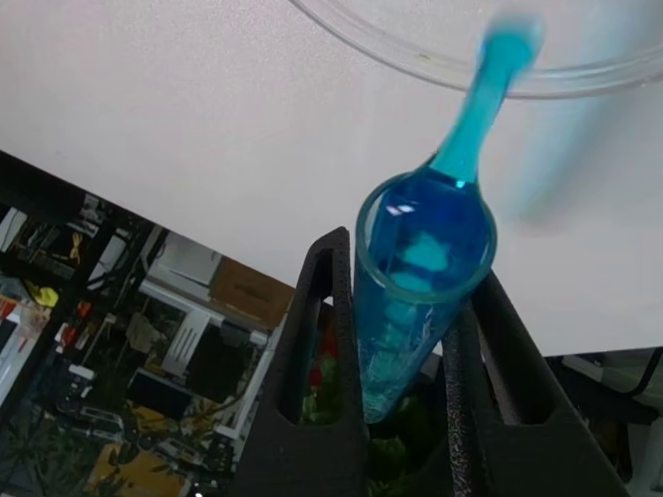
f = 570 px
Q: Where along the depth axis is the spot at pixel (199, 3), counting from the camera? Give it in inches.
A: Somewhere near 7.5 inches.
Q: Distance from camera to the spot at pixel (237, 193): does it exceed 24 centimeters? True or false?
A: true
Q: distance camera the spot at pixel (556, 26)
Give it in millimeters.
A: 139 millimeters, roughly.
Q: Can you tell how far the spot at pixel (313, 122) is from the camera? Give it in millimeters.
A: Maybe 228 millimeters.
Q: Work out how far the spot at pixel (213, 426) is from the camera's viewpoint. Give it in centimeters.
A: 292.0 centimeters from the camera.
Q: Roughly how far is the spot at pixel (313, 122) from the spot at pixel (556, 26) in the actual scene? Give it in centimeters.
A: About 10.8 centimeters.
